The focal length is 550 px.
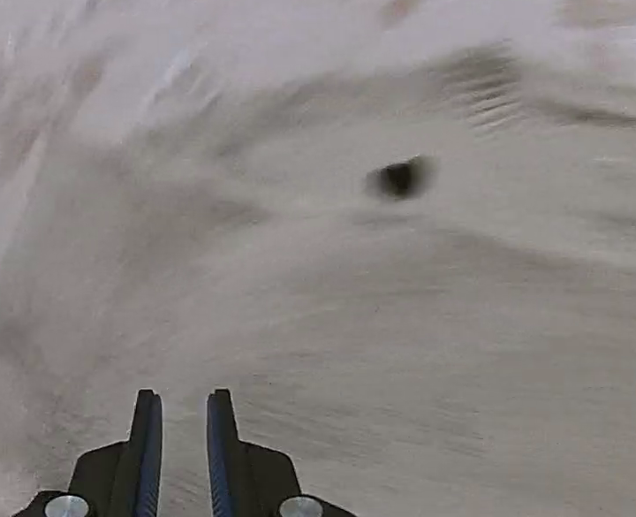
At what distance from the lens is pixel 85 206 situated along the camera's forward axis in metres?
0.25

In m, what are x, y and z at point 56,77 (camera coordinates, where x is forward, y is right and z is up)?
(0.320, -0.169, 0.124)

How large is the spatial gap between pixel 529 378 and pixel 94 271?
0.19 m

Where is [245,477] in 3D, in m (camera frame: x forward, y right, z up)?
(0.088, -0.011, -0.038)

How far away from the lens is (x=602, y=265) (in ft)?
0.63

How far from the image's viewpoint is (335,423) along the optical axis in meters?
0.18

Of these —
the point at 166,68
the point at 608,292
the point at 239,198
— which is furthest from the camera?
the point at 166,68

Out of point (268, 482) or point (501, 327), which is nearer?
point (268, 482)

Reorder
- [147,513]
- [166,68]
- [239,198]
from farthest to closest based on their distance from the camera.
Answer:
1. [166,68]
2. [239,198]
3. [147,513]

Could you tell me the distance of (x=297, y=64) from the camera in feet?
0.92

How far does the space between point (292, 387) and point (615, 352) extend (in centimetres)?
12.0

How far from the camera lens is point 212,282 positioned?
21.9cm

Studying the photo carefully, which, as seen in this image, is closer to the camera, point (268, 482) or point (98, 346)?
point (268, 482)

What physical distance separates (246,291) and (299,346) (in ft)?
0.11

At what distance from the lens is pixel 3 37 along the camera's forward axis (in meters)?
0.38

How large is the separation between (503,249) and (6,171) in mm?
269

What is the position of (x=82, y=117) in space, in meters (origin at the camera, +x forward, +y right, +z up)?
(0.291, -0.135, 0.084)

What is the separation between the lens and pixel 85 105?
29.7 centimetres

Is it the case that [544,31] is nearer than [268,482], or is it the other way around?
[268,482]

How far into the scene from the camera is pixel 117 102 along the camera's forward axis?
293mm

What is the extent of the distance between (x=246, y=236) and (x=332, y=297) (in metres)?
0.05

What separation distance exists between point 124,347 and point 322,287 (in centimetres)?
8.3

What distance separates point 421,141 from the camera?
23.8 centimetres
